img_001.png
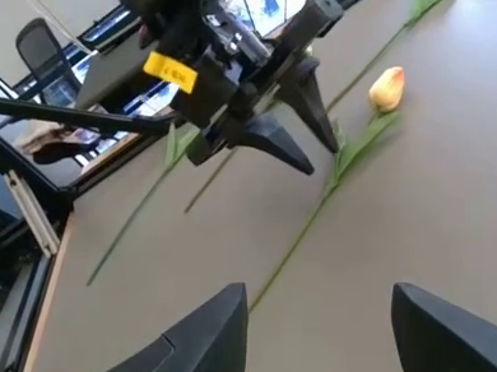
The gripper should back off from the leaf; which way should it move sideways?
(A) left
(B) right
A
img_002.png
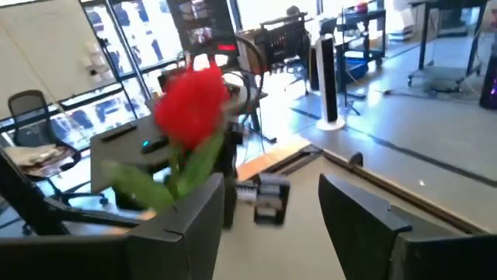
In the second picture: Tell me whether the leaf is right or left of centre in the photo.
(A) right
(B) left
B
